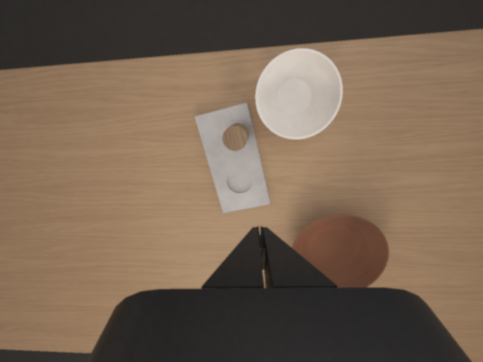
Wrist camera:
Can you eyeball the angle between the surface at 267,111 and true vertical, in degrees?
32 deg.
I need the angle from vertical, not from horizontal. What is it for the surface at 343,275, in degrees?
56 deg.
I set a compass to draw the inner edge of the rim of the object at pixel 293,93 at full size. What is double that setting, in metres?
0.12 metres.
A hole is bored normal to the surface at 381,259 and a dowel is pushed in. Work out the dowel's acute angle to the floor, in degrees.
37 deg.
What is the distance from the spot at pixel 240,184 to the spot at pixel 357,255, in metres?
0.28 metres.
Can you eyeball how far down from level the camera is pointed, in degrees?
71 deg.
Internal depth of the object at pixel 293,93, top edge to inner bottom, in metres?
0.05 metres.
